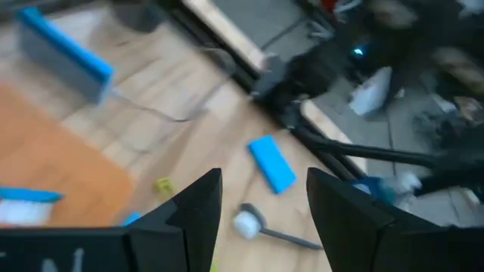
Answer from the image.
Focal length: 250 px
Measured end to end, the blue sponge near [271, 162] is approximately 0.103 meters.
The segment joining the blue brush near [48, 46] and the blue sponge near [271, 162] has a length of 0.358 meters.
